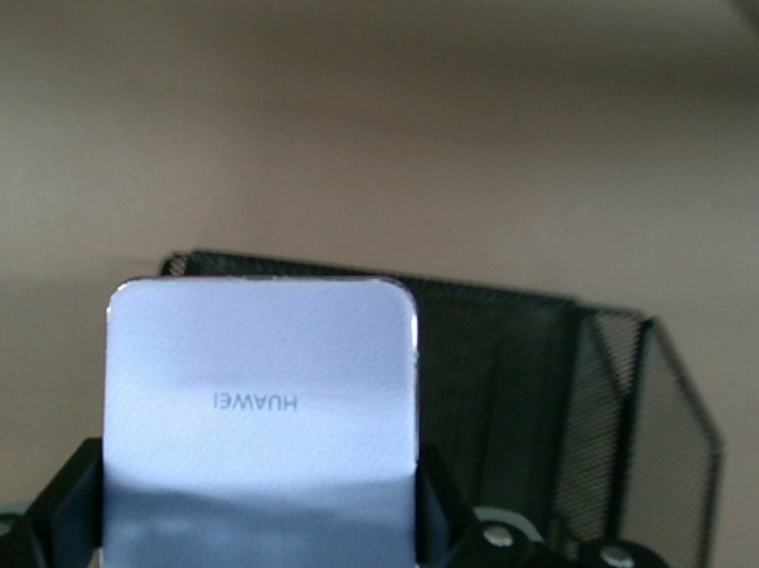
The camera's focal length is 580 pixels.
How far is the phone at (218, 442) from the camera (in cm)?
13.8
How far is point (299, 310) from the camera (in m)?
0.14
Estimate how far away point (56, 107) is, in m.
0.33
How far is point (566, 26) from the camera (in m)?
0.36
